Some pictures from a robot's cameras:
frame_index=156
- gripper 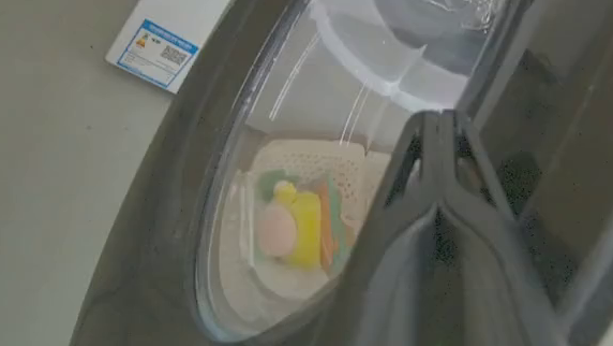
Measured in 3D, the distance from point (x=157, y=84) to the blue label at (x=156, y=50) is 7.1 cm.
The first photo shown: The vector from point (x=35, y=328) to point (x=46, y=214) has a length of 12.0 cm.
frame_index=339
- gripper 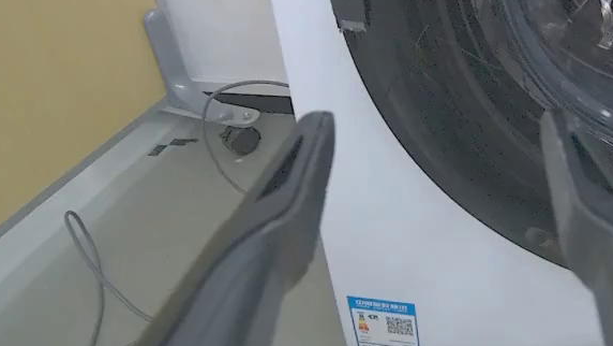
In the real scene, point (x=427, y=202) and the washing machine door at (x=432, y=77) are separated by 13.2 cm, point to point.
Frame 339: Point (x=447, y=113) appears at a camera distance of 34.6 cm.
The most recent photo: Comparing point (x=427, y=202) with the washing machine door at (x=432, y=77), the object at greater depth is point (x=427, y=202).
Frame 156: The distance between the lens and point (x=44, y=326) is 64.3 cm.
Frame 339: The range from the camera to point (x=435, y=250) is 46.2 cm.
